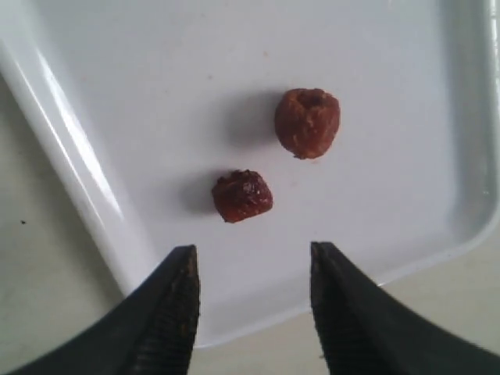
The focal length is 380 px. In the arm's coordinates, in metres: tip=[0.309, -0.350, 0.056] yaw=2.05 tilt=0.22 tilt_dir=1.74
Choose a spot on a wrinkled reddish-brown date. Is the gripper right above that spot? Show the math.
Wrinkled reddish-brown date: at (242, 194)
Spot straight below the gripper: (229, 199)
Offset right in the image: about 0.006 m
Offset up in the image: about 0.003 m
Image right, in the arm's axes = (cos(yaw), sin(yaw)) = (cos(2.05), sin(2.05)) = (-0.461, 0.887)
Image up, in the arm's axes = (-sin(yaw), cos(yaw)) = (-0.887, -0.461)
Move = offset right * image right + offset up * image up = 0.006 * (-0.461, 0.887) + 0.003 * (-0.887, -0.461) = (-0.005, 0.004) m
Goal = tip + move = (0.309, -0.350) + (-0.005, 0.004) = (0.304, -0.346) m
Distance to move = sqrt((-0.005)^2 + 0.004^2) = 0.006 m
Lined up (within 0.02 m)? 0.006 < 0.02, so yes
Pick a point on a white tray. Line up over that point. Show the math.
White tray: at (148, 98)
Spot straight below the gripper: (229, 199)
Offset right in the image: about -0.030 m
Offset up in the image: about 0.040 m
Image right, in the arm's axes = (cos(yaw), sin(yaw)) = (cos(2.05), sin(2.05)) = (-0.461, 0.887)
Image up, in the arm's axes = (-sin(yaw), cos(yaw)) = (-0.887, -0.461)
Move = offset right * image right + offset up * image up = -0.030 * (-0.461, 0.887) + 0.040 * (-0.887, -0.461) = (-0.022, -0.045) m
Goal = tip + move = (0.309, -0.350) + (-0.022, -0.045) = (0.287, -0.395) m
Distance to move = sqrt((-0.022)^2 + (-0.045)^2) = 0.050 m
Lined up to begin with (within 0.02 m)? 0.050 >= 0.02, so no
